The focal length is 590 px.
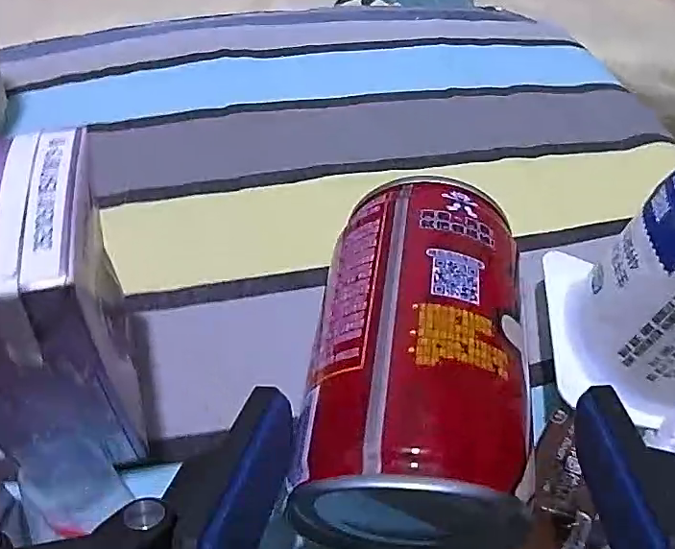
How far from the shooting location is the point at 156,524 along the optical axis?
0.08 meters

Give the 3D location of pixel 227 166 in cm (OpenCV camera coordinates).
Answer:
(-4.4, -4.1, 22.5)

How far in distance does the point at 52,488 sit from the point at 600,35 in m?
0.58

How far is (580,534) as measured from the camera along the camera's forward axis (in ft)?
0.39

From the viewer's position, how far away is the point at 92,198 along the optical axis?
4.93 inches

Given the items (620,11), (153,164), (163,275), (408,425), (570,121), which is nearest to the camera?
(408,425)

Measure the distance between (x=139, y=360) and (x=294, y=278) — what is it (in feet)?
0.18

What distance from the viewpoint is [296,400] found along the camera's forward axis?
6.22 inches

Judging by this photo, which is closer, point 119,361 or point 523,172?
point 119,361

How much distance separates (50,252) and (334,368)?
0.196 feet

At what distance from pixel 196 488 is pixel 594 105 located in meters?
0.27

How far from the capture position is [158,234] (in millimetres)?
199

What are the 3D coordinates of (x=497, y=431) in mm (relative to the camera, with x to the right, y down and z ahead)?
(29, 30, 105)

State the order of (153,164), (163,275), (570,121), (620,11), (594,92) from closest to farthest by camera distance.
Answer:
(163,275) < (153,164) < (570,121) < (594,92) < (620,11)

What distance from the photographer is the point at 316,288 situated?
18.5cm

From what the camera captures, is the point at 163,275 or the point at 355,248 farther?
the point at 163,275

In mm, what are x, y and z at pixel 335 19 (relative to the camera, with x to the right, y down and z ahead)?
(-5, -146, 320)

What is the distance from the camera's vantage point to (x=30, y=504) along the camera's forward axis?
0.13 meters

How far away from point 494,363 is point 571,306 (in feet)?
0.20

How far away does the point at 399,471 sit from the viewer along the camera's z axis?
0.10 m

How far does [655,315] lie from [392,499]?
80 mm

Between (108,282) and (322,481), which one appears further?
(108,282)

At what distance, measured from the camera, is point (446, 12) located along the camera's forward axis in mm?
346
